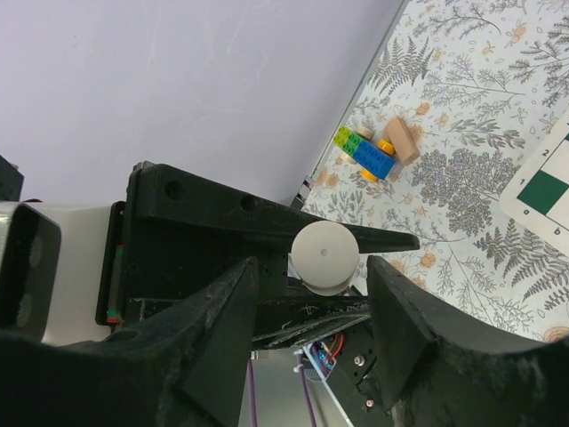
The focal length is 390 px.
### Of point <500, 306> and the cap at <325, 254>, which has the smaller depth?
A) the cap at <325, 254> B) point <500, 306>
A)

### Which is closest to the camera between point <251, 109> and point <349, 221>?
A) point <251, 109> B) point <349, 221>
B)

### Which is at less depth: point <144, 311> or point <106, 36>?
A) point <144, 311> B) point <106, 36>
A)

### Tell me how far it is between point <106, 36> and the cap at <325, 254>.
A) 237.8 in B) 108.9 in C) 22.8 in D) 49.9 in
C)

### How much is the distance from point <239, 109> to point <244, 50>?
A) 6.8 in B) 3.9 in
B)

